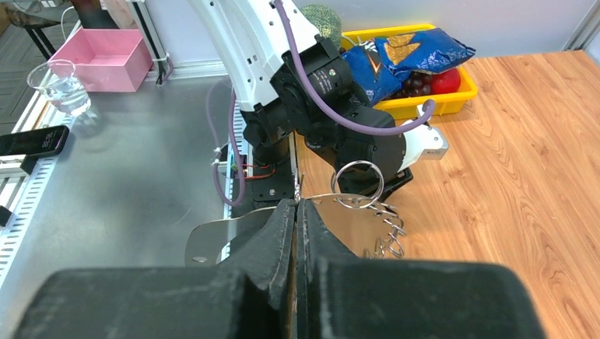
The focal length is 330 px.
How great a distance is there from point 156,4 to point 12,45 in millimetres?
2508

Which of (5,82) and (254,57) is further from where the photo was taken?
(5,82)

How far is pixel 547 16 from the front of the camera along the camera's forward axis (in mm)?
777

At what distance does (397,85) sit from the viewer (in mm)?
621

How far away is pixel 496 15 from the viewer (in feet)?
2.512

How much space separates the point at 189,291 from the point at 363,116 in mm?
344

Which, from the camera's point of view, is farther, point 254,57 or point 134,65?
point 134,65

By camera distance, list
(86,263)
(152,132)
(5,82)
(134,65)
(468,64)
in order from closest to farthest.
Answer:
(86,263) < (152,132) < (134,65) < (468,64) < (5,82)

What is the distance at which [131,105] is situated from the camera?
0.728 metres

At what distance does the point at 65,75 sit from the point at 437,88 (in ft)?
2.500

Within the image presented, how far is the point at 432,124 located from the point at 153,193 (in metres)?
0.549

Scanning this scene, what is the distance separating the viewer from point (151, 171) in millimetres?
620

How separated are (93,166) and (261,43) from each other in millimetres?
458

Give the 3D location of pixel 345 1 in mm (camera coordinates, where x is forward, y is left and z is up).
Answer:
(717, -98, 364)

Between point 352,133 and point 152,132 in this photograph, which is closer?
point 352,133

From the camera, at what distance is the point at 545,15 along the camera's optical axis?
77.7 centimetres

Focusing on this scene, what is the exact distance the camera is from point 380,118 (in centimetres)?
34.8

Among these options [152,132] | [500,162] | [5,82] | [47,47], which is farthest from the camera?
[5,82]

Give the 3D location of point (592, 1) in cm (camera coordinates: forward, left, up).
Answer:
(75.6, -66.1, 38.1)

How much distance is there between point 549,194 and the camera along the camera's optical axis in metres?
0.572

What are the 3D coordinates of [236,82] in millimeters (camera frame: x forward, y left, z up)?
(494, 95, 129)

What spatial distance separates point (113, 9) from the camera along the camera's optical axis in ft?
2.667

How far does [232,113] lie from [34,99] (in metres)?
0.498
